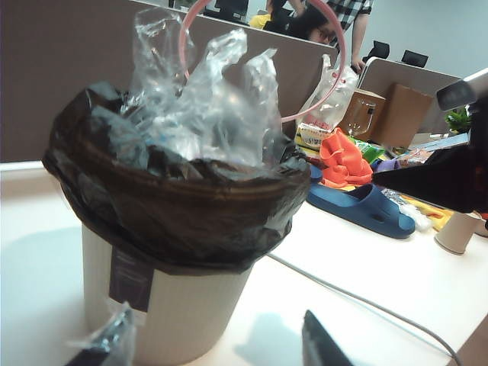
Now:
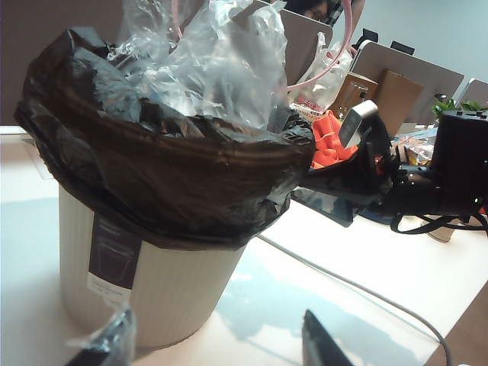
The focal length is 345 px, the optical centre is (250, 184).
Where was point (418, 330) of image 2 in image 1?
[429, 345]
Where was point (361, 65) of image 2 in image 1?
[368, 82]
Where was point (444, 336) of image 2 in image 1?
[456, 351]
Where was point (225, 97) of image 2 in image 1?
[221, 141]
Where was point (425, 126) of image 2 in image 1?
[441, 135]
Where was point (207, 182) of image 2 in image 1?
[207, 217]
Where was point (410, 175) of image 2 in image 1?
moved
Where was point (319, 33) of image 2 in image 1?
[324, 56]
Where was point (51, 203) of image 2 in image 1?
[76, 232]
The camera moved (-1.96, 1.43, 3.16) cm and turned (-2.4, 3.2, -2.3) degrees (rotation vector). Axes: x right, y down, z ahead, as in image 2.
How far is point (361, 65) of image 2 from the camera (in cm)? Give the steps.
Match in image 1: (368, 82)
Lens distortion: small
Without the rotation = (368, 82) rotated by (2.4, -3.2, 2.3) degrees = (352, 72)
Disparity in x = 352 - 361 = -9 px, too small to triangulate
Depth ≈ 123.4 cm
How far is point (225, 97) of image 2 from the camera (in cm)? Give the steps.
Match in image 1: (221, 141)
Lens distortion: small
Without the rotation = (221, 141) rotated by (2.4, -3.2, 2.3) degrees = (203, 124)
Disparity in y = 124 - 97 = 27 px
Pixels from centre = 124 - 184 = -60 px
Depth = (focal length · move down - pixels from centre · move ahead) / disparity = (345 · 1.43 - (-60) · 3.16) / 27 = (493.35 - (-189.6)) / 27 = 682.95 / 27 = 25.3 cm
